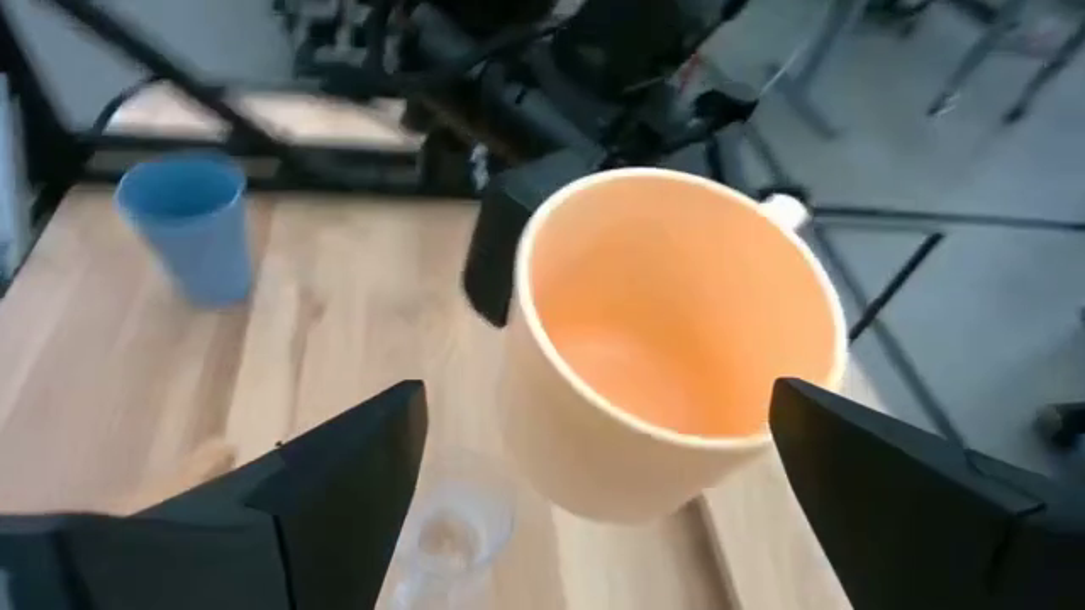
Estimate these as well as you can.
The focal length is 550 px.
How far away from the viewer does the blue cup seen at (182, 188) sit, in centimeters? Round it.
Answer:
The camera is 42cm from the blue cup seen at (182, 188).
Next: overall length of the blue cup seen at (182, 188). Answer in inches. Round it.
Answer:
close to 4in
